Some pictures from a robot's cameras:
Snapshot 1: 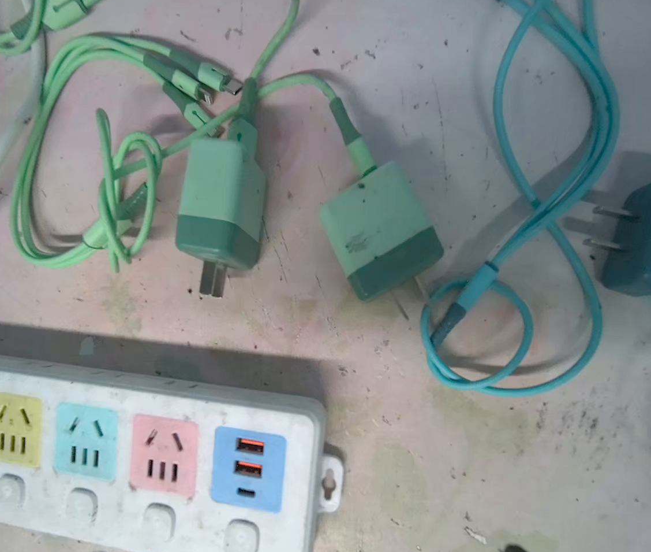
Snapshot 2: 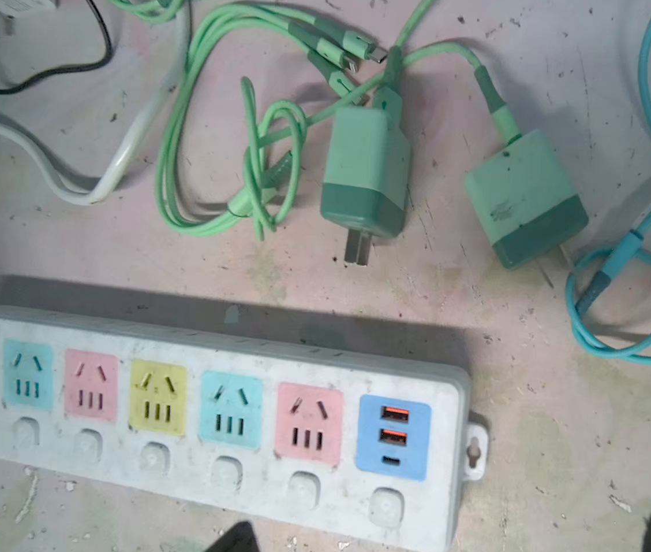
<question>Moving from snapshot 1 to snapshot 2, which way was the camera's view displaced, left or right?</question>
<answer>Left</answer>
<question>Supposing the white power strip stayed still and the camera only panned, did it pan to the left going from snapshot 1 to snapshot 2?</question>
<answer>Yes</answer>
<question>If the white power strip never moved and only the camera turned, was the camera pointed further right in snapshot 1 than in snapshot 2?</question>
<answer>Yes</answer>
